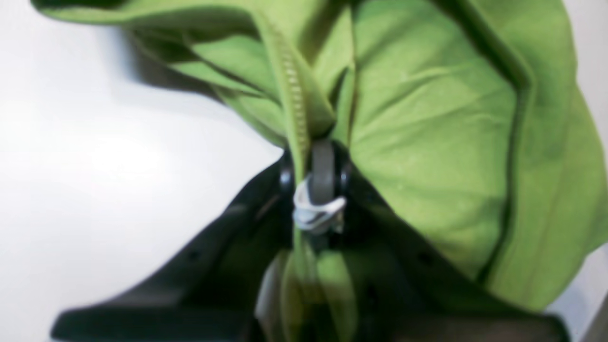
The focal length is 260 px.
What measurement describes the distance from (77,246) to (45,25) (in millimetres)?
103

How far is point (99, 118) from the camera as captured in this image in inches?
4.64

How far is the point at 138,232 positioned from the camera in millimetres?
117

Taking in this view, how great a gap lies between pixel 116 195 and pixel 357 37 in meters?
0.14

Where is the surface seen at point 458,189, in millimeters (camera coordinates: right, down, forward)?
(78, 8, 134)

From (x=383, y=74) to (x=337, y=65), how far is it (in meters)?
0.03

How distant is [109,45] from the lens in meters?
0.12

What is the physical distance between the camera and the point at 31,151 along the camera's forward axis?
0.11 m

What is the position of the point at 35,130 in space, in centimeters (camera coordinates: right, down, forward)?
(-12.1, -1.9, 11.2)

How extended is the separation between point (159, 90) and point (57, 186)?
6.1cm

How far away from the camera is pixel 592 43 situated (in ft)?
0.56

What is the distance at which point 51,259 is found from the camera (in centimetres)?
10.9

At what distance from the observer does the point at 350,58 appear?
0.12 m

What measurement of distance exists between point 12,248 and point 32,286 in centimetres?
1.8

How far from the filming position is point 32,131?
0.366ft

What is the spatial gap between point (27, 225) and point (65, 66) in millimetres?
73

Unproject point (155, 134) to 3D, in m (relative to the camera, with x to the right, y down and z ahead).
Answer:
(-0.073, -0.019, 0.122)

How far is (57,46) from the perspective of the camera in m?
0.12
